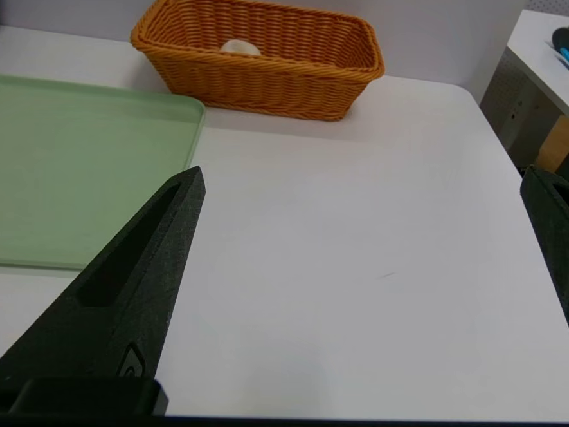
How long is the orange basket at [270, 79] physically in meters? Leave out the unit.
0.279
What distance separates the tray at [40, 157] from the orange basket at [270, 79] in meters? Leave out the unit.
0.250
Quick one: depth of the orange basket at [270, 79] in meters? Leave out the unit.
0.482
